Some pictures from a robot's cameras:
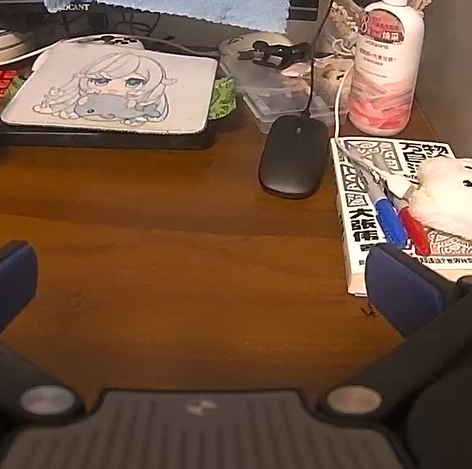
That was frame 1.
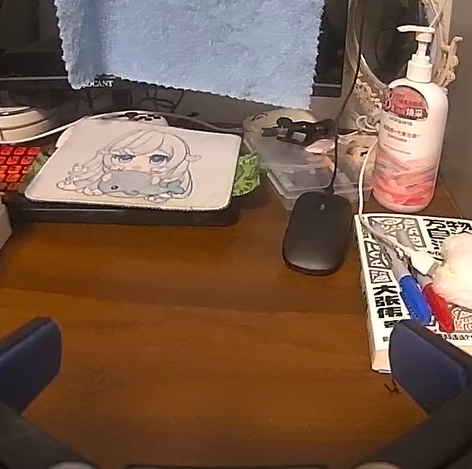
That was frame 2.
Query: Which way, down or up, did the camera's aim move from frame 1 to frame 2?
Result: up
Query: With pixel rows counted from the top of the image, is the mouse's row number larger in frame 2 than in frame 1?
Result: yes
